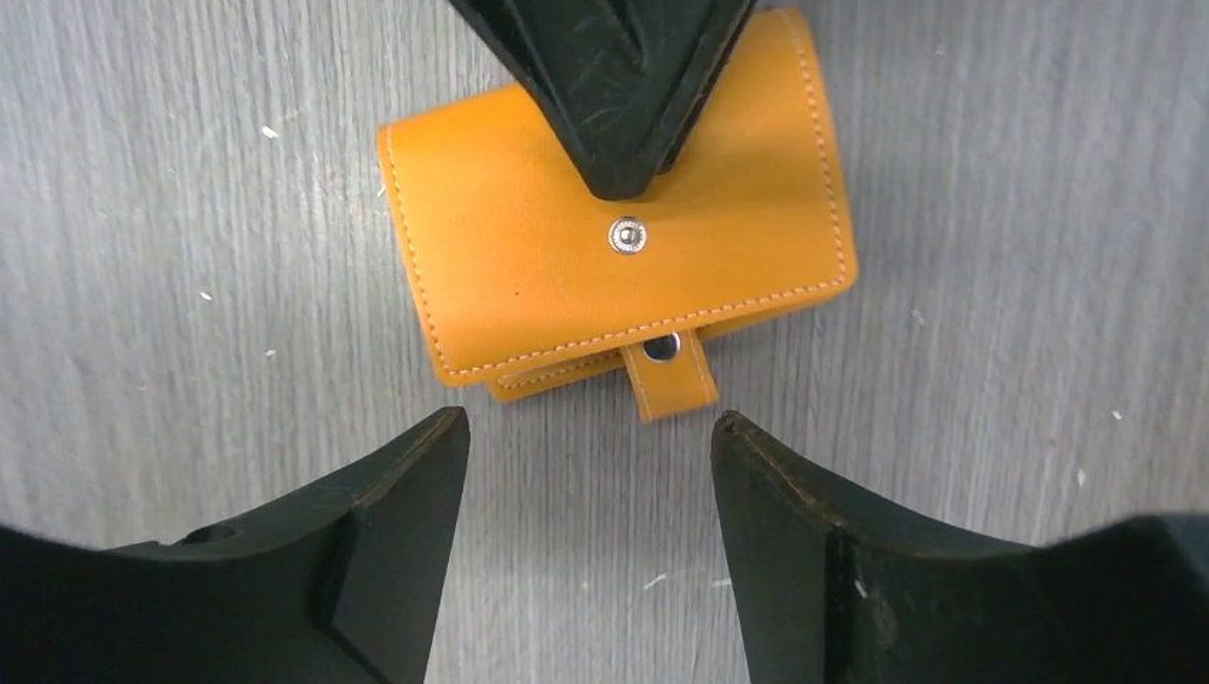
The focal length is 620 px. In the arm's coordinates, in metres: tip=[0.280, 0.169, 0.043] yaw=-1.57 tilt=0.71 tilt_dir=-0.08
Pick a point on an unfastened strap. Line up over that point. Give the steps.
Unfastened strap: at (667, 374)
Spot straight below the gripper: (579, 393)
Gap right in the picture ≈ 0.022 m
Gap up in the picture ≈ 0.010 m
Picture right, in the arm's axes = (cos(yaw), sin(yaw)) = (cos(-1.57), sin(-1.57)) = (0.001, -1.000)
Picture up, in the arm's axes = (-sin(yaw), cos(yaw)) = (1.000, 0.001)
Move = gap right · picture right + gap up · picture up = 0.022 · (0.001, -1.000) + 0.010 · (1.000, 0.001) = (0.010, -0.022) m
Goal = tip + move = (0.280, 0.169) + (0.010, -0.022) = (0.290, 0.147) m
Distance to move = √(0.010² + (-0.022)²) = 0.024 m
Lined up before moving (within 0.02 m)? 0.024 ≥ 0.02, so no
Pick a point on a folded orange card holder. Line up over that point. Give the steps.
Folded orange card holder: at (498, 270)
Spot straight below the gripper: (579, 393)
Gap right in the picture ≈ -0.020 m
Gap up in the picture ≈ 0.037 m
Picture right, in the arm's axes = (cos(yaw), sin(yaw)) = (cos(-1.57), sin(-1.57)) = (0.001, -1.000)
Picture up, in the arm's axes = (-sin(yaw), cos(yaw)) = (1.000, 0.001)
Move = gap right · picture right + gap up · picture up = -0.020 · (0.001, -1.000) + 0.037 · (1.000, 0.001) = (0.037, 0.020) m
Goal = tip + move = (0.280, 0.169) + (0.037, 0.020) = (0.317, 0.189) m
Distance to move = √(0.037² + 0.020²) = 0.042 m
Lined up before moving (within 0.02 m)? 0.042 ≥ 0.02, so no
